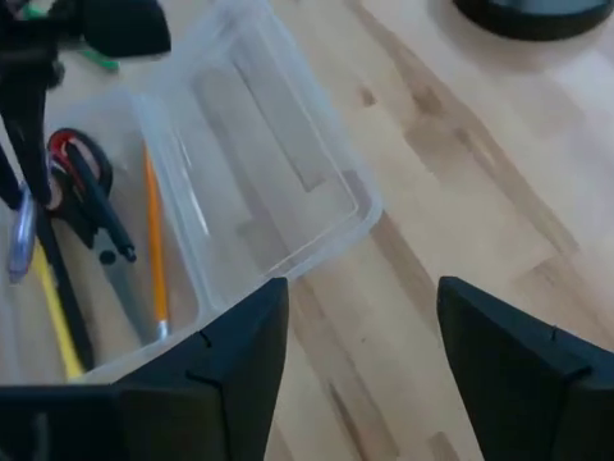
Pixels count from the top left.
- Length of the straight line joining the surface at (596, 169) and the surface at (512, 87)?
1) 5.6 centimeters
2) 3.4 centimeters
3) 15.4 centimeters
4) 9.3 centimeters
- 4
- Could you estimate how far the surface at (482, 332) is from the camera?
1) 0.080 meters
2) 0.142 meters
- 1
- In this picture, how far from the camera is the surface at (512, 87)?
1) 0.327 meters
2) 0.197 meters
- 1
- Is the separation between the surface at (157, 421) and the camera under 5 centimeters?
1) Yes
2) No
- 1
